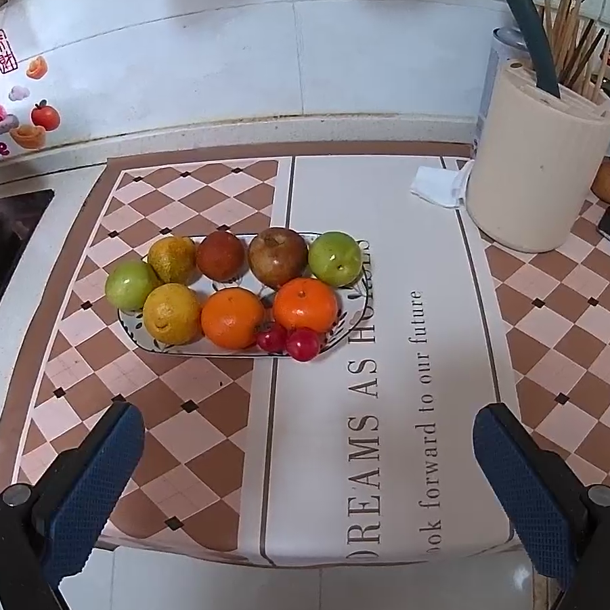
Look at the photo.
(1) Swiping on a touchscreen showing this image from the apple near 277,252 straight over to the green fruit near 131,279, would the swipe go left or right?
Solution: Left.
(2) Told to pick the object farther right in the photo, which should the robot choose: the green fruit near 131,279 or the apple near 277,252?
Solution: The apple.
